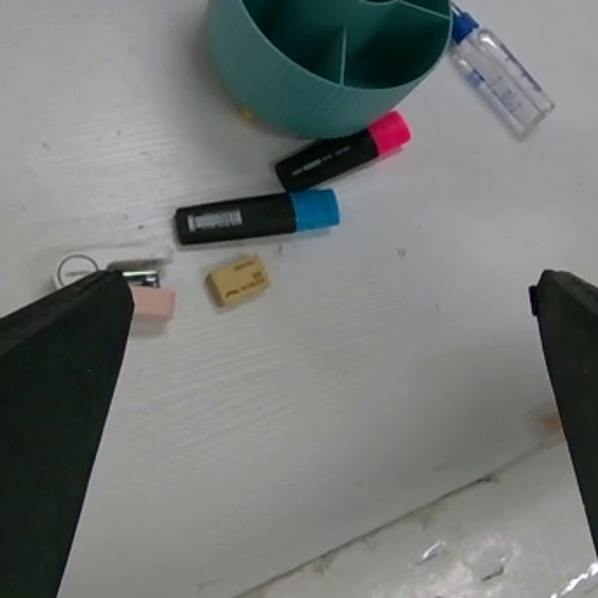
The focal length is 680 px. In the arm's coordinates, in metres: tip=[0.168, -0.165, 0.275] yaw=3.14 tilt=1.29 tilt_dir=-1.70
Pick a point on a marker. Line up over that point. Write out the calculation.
Marker: pixel (321, 163)
Spot straight below the gripper: (159, 407)
Error right in the image: about 0.089 m
Error up in the image: about 0.160 m
Image right, in the arm's axes = (cos(yaw), sin(yaw)) = (cos(3.14), sin(3.14)) = (-1.000, 0.002)
Image up, in the arm's axes = (-sin(yaw), cos(yaw)) = (-0.002, -1.000)
Move = error right * image right + error up * image up = 0.089 * (-1.000, 0.002) + 0.160 * (-0.002, -1.000) = (-0.089, -0.160) m
Target = tip + move = (0.168, -0.165) + (-0.089, -0.160) = (0.079, -0.325) m
Distance to move = sqrt((-0.089)^2 + (-0.160)^2) = 0.183 m
Already lined up (within 0.02 m)? 0.183 >= 0.02, so no
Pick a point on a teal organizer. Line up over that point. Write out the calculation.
Teal organizer: pixel (312, 54)
Spot straight below the gripper: (159, 407)
Error right in the image: about 0.065 m
Error up in the image: about 0.210 m
Image right, in the arm's axes = (cos(yaw), sin(yaw)) = (cos(3.14), sin(3.14)) = (-1.000, 0.002)
Image up, in the arm's axes = (-sin(yaw), cos(yaw)) = (-0.002, -1.000)
Move = error right * image right + error up * image up = 0.065 * (-1.000, 0.002) + 0.210 * (-0.002, -1.000) = (-0.065, -0.210) m
Target = tip + move = (0.168, -0.165) + (-0.065, -0.210) = (0.103, -0.375) m
Distance to move = sqrt((-0.065)^2 + (-0.210)^2) = 0.220 m
Already lined up (within 0.02 m)? 0.220 >= 0.02, so no
